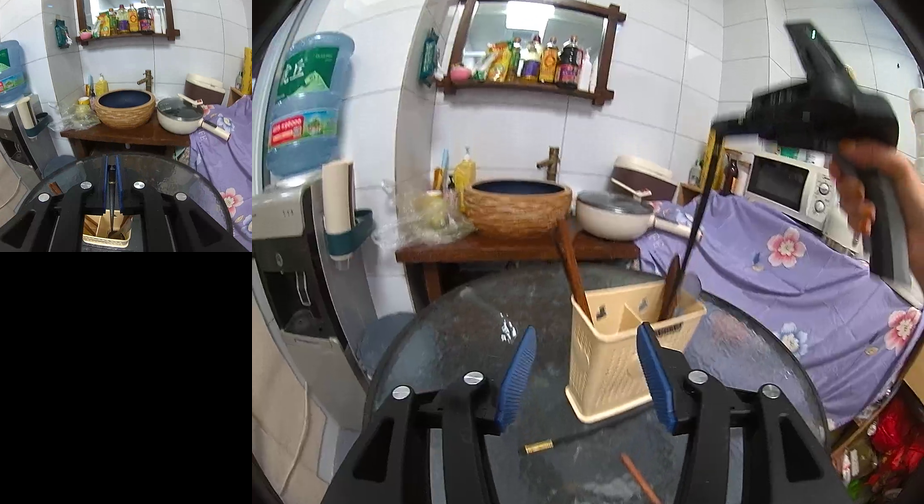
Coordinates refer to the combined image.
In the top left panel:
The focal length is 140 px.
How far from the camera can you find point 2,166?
71.7 centimetres

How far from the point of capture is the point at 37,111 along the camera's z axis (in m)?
0.789

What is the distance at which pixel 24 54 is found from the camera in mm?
619

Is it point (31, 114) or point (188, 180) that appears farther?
point (31, 114)

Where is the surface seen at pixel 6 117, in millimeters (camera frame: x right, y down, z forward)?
(-652, -44, 539)

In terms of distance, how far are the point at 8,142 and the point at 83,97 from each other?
0.714 meters

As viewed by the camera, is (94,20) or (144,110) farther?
(94,20)

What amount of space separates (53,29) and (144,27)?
576 mm

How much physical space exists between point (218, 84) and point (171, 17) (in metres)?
0.562

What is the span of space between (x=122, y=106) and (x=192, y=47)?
2.342ft

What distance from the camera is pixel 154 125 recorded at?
0.831 m

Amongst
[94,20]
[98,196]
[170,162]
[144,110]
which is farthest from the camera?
[94,20]

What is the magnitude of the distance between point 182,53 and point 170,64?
0.135 meters

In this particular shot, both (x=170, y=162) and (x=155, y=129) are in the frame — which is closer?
(x=170, y=162)

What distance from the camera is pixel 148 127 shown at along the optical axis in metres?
0.824

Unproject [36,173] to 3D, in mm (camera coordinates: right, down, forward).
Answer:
(-630, 346, 785)

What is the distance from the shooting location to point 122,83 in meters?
1.063

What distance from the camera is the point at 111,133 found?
0.777 metres

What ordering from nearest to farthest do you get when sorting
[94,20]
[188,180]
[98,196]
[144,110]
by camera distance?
[98,196]
[188,180]
[144,110]
[94,20]

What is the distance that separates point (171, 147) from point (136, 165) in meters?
0.300

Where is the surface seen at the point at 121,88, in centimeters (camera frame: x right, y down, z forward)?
(-3.0, -30.8, 108.5)

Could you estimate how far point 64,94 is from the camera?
0.848 metres

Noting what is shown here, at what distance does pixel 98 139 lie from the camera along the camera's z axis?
78.5 cm
